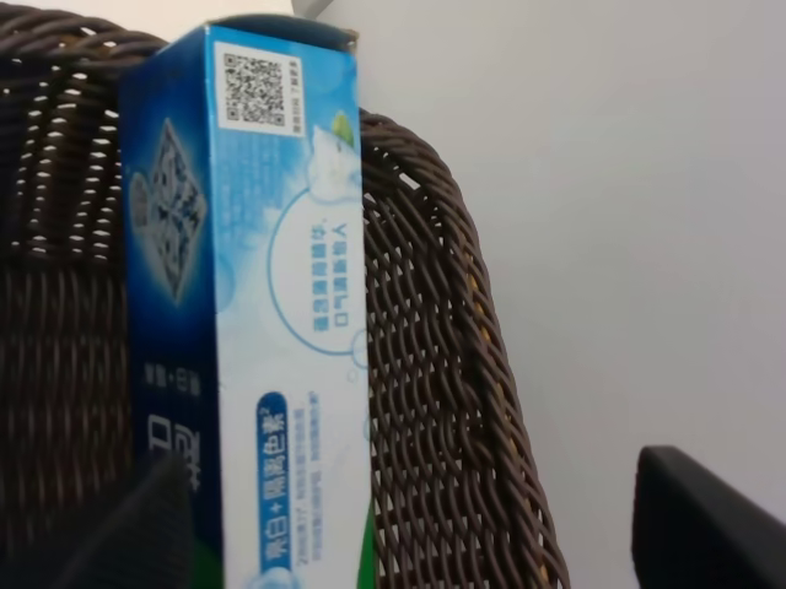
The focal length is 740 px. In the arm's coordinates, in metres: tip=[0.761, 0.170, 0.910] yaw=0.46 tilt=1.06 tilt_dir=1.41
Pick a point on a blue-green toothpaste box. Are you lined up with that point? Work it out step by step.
Blue-green toothpaste box: at (258, 345)
Going straight down, the gripper lands at: (215, 522)
Gap right in the picture ≈ -0.001 m
Gap up in the picture ≈ 0.036 m
Picture right, in the arm's axes = (cos(yaw), sin(yaw)) = (cos(0.46), sin(0.46)) = (0.896, 0.444)
Picture up, in the arm's axes = (-sin(yaw), cos(yaw)) = (-0.444, 0.896)
Move = gap right * picture right + gap up * picture up = -0.001 * (0.896, 0.444) + 0.036 * (-0.444, 0.896) = (-0.017, 0.032) m
Target = tip + move = (0.761, 0.170) + (-0.017, 0.032) = (0.744, 0.202) m
Length of the move = sqrt((-0.017)^2 + 0.032^2) = 0.036 m
Lined up (within 0.02 m)? 0.036 >= 0.02, so no
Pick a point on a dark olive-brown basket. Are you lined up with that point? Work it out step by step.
Dark olive-brown basket: at (430, 367)
Going straight down, the gripper lands at: (215, 522)
Gap right in the picture ≈ 0.103 m
Gap up in the picture ≈ 0.063 m
Picture right, in the arm's axes = (cos(yaw), sin(yaw)) = (cos(0.46), sin(0.46)) = (0.896, 0.444)
Picture up, in the arm's axes = (-sin(yaw), cos(yaw)) = (-0.444, 0.896)
Move = gap right * picture right + gap up * picture up = 0.103 * (0.896, 0.444) + 0.063 * (-0.444, 0.896) = (0.064, 0.102) m
Target = tip + move = (0.761, 0.170) + (0.064, 0.102) = (0.825, 0.272) m
Length of the move = sqrt(0.064^2 + 0.102^2) = 0.120 m
Lined up (within 0.02 m)? 0.120 >= 0.02, so no
